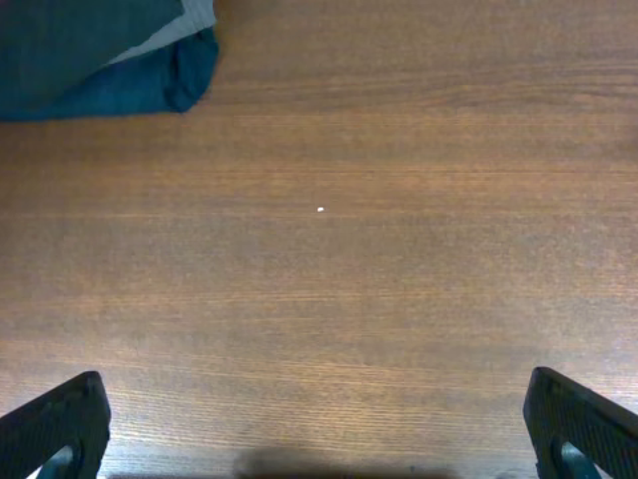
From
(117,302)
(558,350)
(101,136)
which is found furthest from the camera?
(101,136)

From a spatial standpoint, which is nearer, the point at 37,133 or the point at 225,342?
the point at 225,342

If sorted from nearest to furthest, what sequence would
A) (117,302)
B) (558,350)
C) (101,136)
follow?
(558,350)
(117,302)
(101,136)

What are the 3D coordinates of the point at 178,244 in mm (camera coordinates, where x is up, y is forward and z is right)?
(-4, 371, -120)

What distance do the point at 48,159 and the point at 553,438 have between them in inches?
17.44

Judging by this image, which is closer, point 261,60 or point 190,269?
point 190,269

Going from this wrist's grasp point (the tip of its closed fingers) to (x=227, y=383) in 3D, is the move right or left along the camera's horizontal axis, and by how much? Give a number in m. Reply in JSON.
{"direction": "left", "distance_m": 0.072}

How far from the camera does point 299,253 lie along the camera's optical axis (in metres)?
0.363

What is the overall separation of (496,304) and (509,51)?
0.229m

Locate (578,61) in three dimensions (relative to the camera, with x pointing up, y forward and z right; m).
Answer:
(0.159, 0.383, 0.233)

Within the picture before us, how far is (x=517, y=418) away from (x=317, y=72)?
1.102 ft

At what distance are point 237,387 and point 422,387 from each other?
5.75 inches

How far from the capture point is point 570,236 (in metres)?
0.352

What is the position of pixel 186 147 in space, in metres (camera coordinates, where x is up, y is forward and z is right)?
(0.083, 0.389, -0.119)

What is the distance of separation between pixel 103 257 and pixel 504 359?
1.127ft

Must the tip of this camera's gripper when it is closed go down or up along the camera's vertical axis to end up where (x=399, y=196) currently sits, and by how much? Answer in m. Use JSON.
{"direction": "up", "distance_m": 0.071}

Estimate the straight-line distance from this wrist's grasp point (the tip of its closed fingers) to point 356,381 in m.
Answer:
0.258

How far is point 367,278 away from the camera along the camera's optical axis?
355mm

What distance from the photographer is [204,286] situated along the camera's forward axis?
0.362 meters

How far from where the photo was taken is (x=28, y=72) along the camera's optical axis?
318 millimetres

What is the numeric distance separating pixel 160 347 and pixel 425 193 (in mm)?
256

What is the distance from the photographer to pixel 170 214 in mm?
377

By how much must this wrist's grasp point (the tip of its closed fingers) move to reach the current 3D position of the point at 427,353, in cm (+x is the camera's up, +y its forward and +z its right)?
(-5.6, 24.6, 8.6)

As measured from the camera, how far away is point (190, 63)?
0.379 m

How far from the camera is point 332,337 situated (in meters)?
0.348

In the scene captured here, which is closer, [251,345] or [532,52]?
[251,345]

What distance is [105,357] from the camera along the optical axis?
0.355 m
